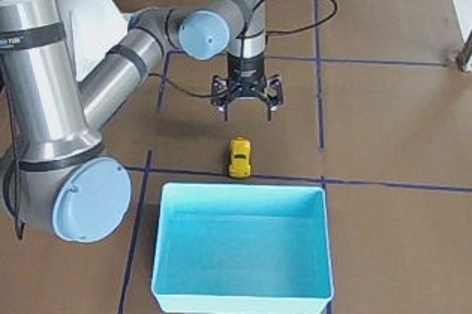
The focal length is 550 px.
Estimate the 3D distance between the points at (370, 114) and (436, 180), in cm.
23.0
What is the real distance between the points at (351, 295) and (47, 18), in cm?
74.9
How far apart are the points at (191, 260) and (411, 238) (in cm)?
46.1
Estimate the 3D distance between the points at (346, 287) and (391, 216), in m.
0.208
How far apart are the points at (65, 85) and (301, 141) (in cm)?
73.2
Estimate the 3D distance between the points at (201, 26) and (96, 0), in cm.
52.9
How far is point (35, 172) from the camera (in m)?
0.701
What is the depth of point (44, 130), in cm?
69.2
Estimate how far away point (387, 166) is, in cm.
126.3
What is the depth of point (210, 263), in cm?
111.3
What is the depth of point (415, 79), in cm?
142.6
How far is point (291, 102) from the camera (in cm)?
138.1
